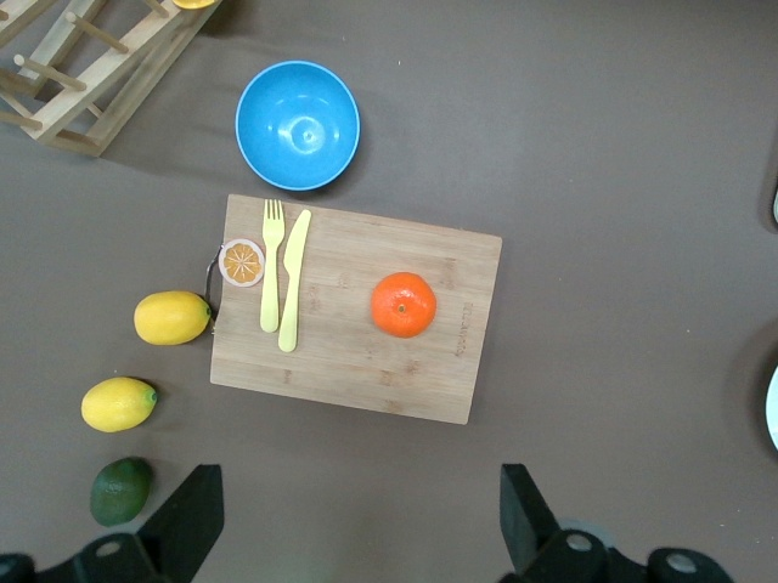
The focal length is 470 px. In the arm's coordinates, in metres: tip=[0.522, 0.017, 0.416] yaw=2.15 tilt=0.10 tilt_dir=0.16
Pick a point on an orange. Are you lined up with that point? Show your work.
Orange: pixel (404, 304)
Where the gripper would land: (396, 295)
Error right in the image: about 0.007 m
Error up in the image: about -0.009 m
Image right, in the arm's axes = (cos(yaw), sin(yaw)) = (cos(2.15), sin(2.15)) = (-0.547, 0.837)
Image up, in the arm's axes = (-sin(yaw), cos(yaw)) = (-0.837, -0.547)
Move = error right * image right + error up * image up = 0.007 * (-0.547, 0.837) + (-0.009) * (-0.837, -0.547) = (0.004, 0.011) m
Goal = tip + move = (0.522, 0.017) + (0.004, 0.011) = (0.526, 0.028) m
Distance to move = sqrt(0.004^2 + 0.011^2) = 0.012 m
Lined up (within 0.02 m)? 0.012 < 0.02, so yes
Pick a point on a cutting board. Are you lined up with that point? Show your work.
Cutting board: pixel (347, 363)
Where the gripper would land: (396, 295)
Error right in the image: about -0.065 m
Error up in the image: about -0.095 m
Image right, in the arm's axes = (cos(yaw), sin(yaw)) = (cos(2.15), sin(2.15)) = (-0.547, 0.837)
Image up, in the arm's axes = (-sin(yaw), cos(yaw)) = (-0.837, -0.547)
Move = error right * image right + error up * image up = -0.065 * (-0.547, 0.837) + (-0.095) * (-0.837, -0.547) = (0.115, -0.002) m
Goal = tip + move = (0.522, 0.017) + (0.115, -0.002) = (0.637, 0.015) m
Distance to move = sqrt(0.115^2 + (-0.002)^2) = 0.115 m
Lined up (within 0.02 m)? 0.115 >= 0.02, so no
